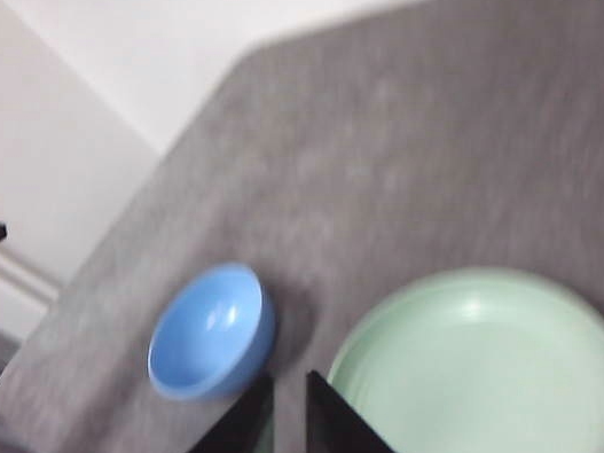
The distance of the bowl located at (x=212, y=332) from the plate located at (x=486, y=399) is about 28.6cm.
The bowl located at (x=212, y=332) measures 13.2cm across.
